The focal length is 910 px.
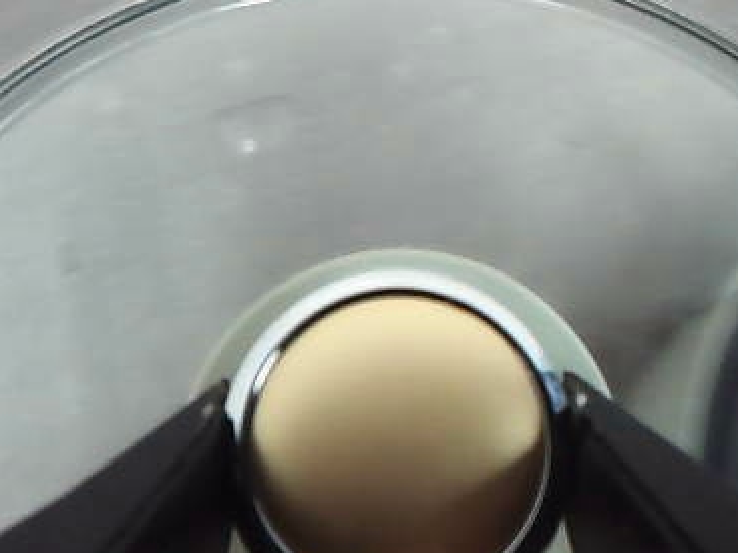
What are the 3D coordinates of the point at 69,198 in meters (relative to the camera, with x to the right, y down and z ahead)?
(-0.142, -0.038, 0.437)

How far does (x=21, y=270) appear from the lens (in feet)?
1.399

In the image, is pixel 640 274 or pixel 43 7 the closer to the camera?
pixel 640 274

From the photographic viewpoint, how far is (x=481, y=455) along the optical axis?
0.111 meters

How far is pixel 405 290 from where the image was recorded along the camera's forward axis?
118 millimetres

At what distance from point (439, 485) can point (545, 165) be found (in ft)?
1.096

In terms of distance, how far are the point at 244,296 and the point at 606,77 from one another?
0.642ft

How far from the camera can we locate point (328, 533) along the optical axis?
0.363 ft

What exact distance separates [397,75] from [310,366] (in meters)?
0.345

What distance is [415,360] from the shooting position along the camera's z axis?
0.114 meters

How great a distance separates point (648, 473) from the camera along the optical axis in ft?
0.323

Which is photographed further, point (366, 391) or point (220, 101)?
point (220, 101)

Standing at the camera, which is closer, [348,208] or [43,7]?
[348,208]

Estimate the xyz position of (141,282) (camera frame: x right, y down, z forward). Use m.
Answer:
(-0.104, 0.003, 0.422)

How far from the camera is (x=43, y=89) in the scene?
0.174 meters

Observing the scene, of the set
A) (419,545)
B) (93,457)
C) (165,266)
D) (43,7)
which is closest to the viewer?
(419,545)

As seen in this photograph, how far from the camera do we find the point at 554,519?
11.3cm

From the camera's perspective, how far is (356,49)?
0.439m

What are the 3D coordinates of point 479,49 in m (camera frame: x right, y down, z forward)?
(0.054, -0.110, 0.435)

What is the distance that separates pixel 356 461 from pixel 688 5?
39.9cm

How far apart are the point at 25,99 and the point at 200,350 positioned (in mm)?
242

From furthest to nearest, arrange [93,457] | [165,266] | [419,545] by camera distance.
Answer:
[165,266], [93,457], [419,545]
